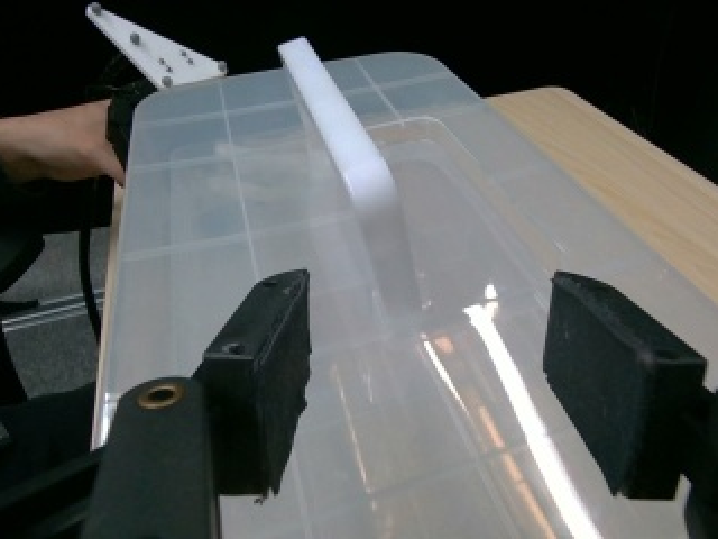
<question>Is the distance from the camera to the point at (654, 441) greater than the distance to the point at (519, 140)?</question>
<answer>No.</answer>
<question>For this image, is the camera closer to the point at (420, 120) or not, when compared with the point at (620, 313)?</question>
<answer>No.</answer>
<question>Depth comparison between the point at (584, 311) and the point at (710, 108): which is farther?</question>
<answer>The point at (710, 108).</answer>
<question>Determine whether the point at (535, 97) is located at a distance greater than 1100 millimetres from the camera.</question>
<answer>No.</answer>
